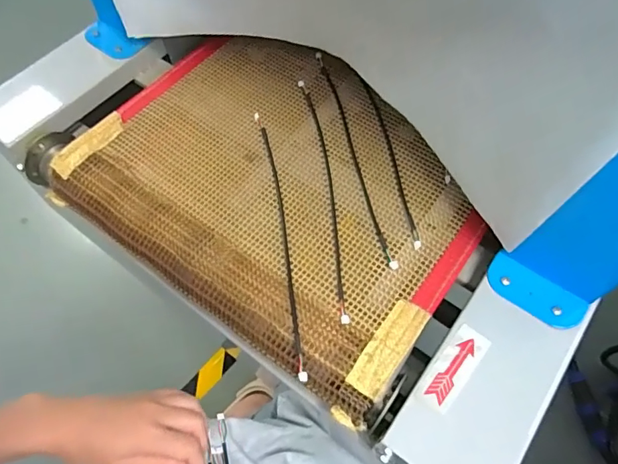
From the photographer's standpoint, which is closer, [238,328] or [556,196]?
[556,196]

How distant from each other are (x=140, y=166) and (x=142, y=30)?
162mm

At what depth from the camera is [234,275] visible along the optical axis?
410mm

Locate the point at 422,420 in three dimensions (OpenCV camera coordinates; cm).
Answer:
(8.2, 13.6, 33.4)

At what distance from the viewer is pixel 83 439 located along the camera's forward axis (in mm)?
345

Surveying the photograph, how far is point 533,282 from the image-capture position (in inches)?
14.99

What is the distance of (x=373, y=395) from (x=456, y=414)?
0.062 metres

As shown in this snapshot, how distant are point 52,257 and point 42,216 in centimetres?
24.6

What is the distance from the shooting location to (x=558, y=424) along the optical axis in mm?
957

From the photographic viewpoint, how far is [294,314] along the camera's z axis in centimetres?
38.8

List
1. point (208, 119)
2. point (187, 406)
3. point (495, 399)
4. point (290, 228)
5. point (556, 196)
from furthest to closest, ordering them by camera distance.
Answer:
point (208, 119) → point (290, 228) → point (187, 406) → point (495, 399) → point (556, 196)

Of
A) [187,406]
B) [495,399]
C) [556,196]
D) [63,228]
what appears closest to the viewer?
[556,196]

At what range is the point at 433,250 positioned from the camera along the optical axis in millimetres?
419

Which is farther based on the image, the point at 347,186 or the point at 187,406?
the point at 347,186

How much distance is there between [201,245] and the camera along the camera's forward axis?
16.72 inches

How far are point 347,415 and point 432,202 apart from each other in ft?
0.689

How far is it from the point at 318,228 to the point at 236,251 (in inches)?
3.10

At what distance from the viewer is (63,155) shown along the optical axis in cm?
48.1

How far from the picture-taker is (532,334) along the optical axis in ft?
1.194

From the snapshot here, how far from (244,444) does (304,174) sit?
0.895 feet

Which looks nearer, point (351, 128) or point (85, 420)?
point (85, 420)

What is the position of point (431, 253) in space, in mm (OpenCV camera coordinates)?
(111, 19, 418)

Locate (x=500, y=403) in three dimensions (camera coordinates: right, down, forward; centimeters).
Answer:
(14.0, 12.5, 33.8)
